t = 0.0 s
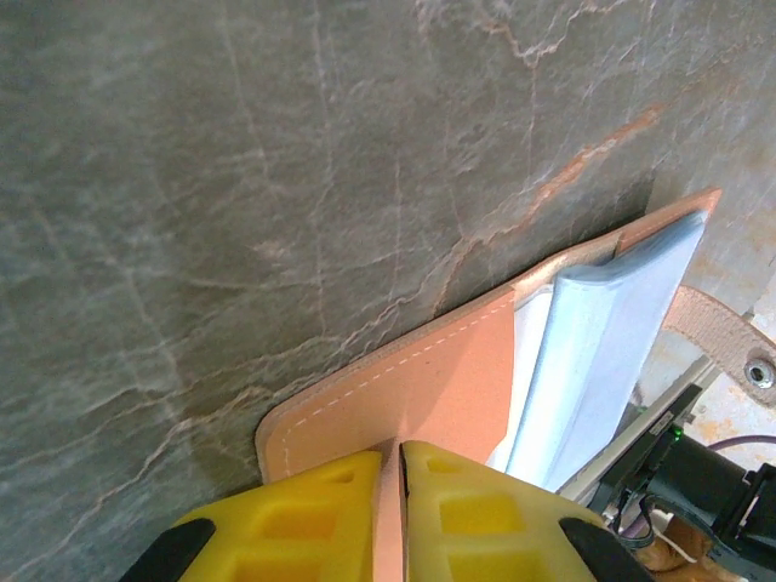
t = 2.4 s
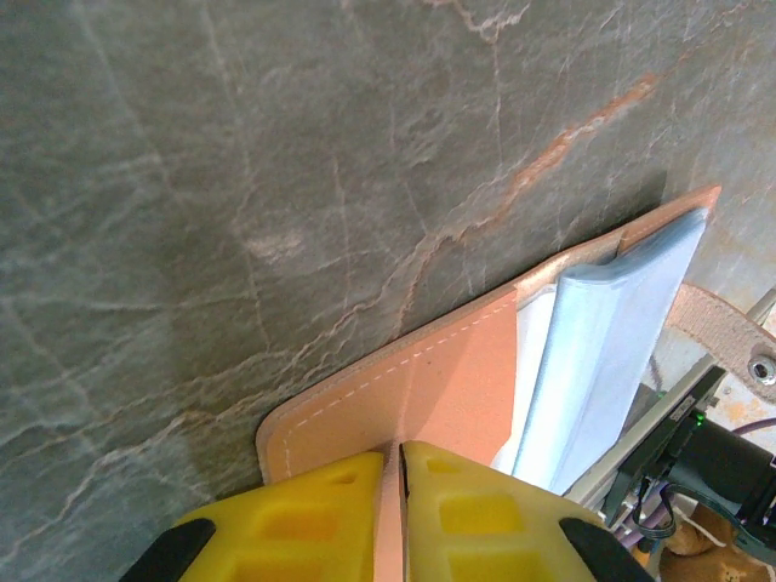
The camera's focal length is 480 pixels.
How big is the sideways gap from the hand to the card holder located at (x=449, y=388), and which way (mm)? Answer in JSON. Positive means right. {"right_mm": 12}
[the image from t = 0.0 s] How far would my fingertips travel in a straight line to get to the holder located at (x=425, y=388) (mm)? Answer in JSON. {"estimate_mm": 18}
